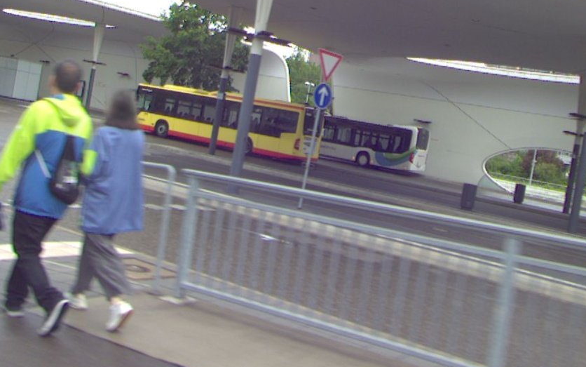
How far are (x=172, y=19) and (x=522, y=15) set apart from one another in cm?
2461

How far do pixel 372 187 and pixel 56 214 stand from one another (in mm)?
26784

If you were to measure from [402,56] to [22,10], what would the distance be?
97.4ft

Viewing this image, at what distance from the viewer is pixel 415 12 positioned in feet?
81.2

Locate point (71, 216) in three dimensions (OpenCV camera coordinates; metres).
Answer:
(-1.43, 0.20, 4.51)

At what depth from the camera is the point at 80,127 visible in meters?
4.46

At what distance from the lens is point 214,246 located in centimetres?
1038

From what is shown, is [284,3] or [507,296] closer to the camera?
[507,296]

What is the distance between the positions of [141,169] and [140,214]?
30 cm

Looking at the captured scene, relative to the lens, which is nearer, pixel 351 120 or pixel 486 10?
pixel 486 10

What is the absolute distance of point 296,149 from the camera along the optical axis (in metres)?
35.9

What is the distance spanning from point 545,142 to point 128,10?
93.2ft

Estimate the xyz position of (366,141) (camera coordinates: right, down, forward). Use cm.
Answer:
(480, -265, 4507)

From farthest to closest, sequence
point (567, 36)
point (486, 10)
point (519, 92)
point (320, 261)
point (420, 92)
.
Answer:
point (420, 92)
point (519, 92)
point (567, 36)
point (486, 10)
point (320, 261)

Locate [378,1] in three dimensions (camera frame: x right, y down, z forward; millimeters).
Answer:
(2995, -6155, 23936)

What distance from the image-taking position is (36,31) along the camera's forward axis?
68085 millimetres

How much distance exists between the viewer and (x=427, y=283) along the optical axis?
35.7 feet

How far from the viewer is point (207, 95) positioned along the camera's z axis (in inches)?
1591

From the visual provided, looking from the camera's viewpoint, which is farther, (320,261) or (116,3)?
(116,3)

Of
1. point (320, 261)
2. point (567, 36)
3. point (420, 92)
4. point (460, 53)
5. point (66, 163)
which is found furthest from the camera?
point (420, 92)

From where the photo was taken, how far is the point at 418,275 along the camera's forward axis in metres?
11.4

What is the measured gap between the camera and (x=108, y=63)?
64329 mm

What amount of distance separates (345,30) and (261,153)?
8470 mm
